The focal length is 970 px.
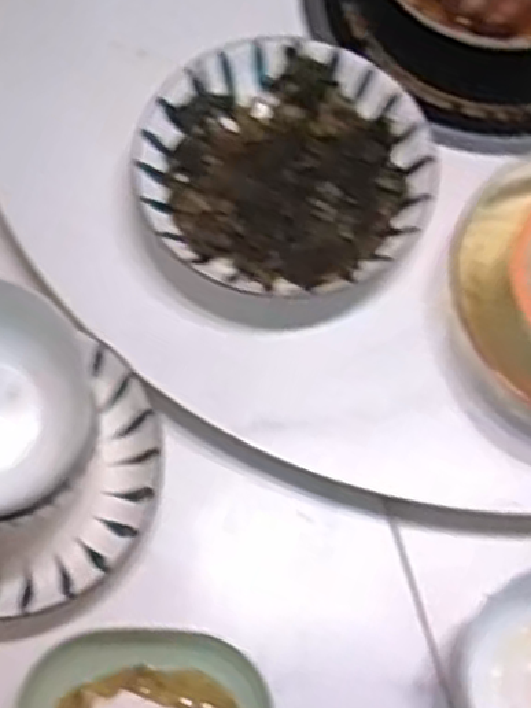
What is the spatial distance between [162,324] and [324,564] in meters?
0.18

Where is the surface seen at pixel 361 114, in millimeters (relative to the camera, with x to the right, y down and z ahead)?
(61, -153, 635)

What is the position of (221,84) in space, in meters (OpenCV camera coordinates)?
(-0.028, -0.172, 0.633)

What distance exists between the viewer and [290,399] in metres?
0.59

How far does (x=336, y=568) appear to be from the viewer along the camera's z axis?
576 mm

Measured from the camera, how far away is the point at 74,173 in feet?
2.12

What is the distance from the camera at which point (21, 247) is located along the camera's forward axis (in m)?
0.63

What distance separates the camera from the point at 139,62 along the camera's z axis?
2.198 ft

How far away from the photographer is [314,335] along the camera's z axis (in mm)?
598

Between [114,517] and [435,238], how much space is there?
25.5 centimetres

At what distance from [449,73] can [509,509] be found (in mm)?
306

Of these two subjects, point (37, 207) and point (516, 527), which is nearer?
point (516, 527)

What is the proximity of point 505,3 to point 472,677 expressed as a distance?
0.42 metres

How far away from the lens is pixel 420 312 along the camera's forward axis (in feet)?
1.96

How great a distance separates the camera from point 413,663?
555 mm

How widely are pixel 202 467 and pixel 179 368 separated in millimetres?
62

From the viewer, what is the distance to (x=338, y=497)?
0.58 metres

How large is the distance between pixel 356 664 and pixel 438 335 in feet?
0.67

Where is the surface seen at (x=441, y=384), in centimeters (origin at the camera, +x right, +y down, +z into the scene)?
(10.6, 1.9, 58.9)

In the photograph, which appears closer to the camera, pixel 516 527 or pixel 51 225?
pixel 516 527
